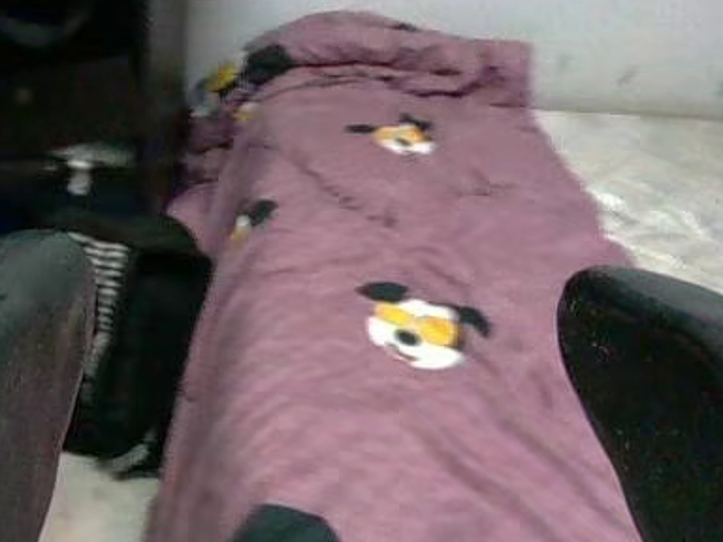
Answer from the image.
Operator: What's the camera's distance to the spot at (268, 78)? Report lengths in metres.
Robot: ~1.256 metres
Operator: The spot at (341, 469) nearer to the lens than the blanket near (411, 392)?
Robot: Yep
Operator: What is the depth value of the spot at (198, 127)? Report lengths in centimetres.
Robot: ~129.7 centimetres
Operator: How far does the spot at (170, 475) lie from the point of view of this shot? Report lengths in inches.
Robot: ~32.7 inches
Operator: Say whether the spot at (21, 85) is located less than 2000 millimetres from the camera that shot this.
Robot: Yep
